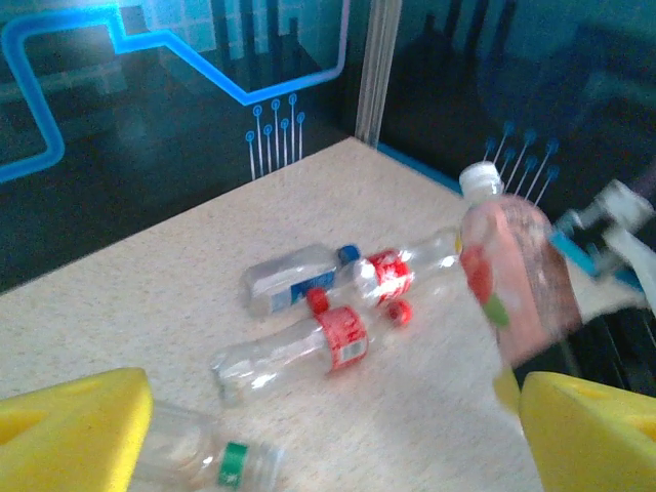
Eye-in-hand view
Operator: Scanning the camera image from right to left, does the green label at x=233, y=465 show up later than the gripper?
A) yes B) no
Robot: A) yes
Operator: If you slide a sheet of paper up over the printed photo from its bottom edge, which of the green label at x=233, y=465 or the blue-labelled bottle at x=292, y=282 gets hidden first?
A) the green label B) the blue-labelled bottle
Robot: A) the green label
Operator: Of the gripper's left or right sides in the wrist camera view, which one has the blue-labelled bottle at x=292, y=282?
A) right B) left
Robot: B) left
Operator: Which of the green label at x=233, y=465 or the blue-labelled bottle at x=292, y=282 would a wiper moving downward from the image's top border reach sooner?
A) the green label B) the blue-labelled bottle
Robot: B) the blue-labelled bottle
